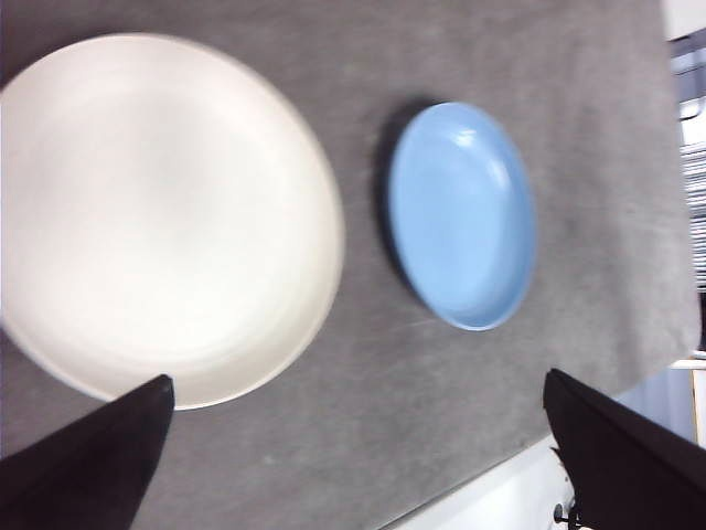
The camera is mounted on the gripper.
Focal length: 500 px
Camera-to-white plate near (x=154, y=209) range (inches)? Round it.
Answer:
11
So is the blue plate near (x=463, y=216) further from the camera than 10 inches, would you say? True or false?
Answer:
true
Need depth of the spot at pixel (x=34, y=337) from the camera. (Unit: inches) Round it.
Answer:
9
